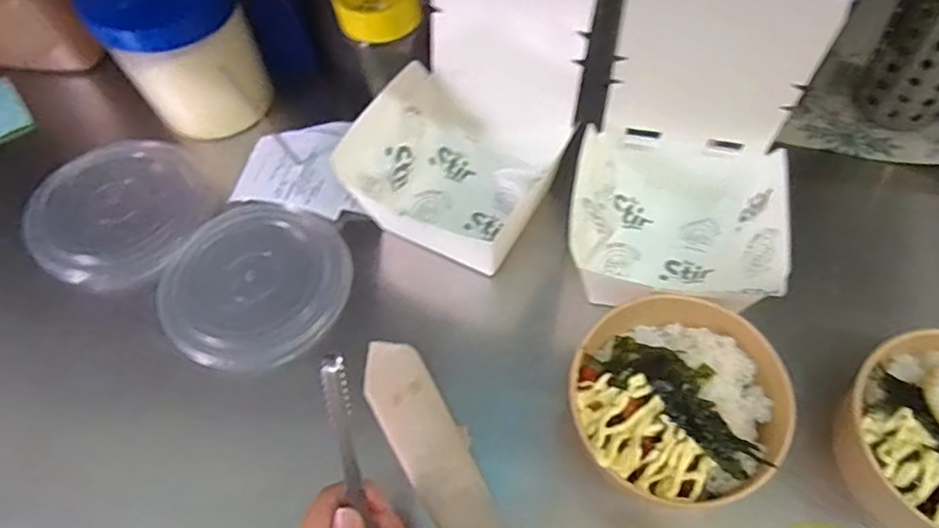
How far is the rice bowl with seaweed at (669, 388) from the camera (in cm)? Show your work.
Edges: (568, 400), (795, 400)
Real size ≈ 15.7 cm
Apparent size = 795 - 568 = 227 px
Focal length ≈ 600 px
Depth = focal length * real size / apparent size = 600 * 15.7 / 227 = 41.5 cm
